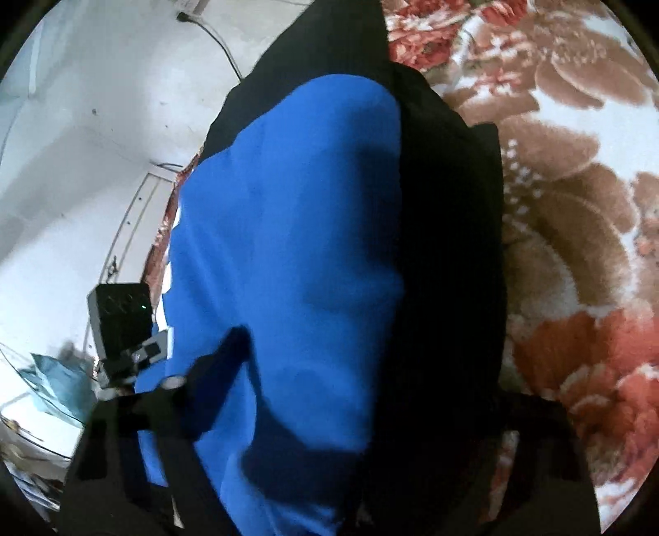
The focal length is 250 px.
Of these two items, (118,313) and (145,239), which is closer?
(118,313)

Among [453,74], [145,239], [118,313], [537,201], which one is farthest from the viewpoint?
[145,239]

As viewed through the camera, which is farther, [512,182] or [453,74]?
[453,74]

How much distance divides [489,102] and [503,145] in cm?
5.2

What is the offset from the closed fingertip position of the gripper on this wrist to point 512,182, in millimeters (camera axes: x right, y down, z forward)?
(97, -82, -24)

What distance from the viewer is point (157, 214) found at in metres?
1.041

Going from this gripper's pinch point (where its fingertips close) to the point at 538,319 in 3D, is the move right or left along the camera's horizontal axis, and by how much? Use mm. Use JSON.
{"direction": "right", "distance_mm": 83}

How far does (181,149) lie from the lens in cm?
98.2

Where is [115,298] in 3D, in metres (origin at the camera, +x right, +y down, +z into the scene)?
(-0.226, 0.033, 0.193)

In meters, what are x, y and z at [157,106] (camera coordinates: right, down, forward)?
(-0.743, -0.685, 0.726)

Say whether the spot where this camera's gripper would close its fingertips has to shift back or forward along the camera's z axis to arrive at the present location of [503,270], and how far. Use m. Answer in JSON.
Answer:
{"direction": "back", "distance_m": 0.036}

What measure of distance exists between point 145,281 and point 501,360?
3.863 feet

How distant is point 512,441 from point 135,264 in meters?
1.330

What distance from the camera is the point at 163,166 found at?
3.591 feet

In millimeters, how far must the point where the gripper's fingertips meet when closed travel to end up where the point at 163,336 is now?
126

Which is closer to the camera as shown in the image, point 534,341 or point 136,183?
point 534,341

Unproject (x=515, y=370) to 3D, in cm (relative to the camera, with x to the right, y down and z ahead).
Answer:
(7.3, 4.1, 7.4)

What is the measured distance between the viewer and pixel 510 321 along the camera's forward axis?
3.27 inches

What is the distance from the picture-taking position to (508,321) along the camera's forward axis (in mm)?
84

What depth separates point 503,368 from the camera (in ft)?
0.254

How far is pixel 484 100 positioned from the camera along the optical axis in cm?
13.4

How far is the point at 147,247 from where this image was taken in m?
0.985

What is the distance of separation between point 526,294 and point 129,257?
1.348 metres

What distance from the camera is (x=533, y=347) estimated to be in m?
0.072

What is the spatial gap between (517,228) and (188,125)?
1186mm

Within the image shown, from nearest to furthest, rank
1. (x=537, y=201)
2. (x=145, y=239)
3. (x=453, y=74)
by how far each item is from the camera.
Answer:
(x=537, y=201) → (x=453, y=74) → (x=145, y=239)

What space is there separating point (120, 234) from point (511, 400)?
1.414 metres
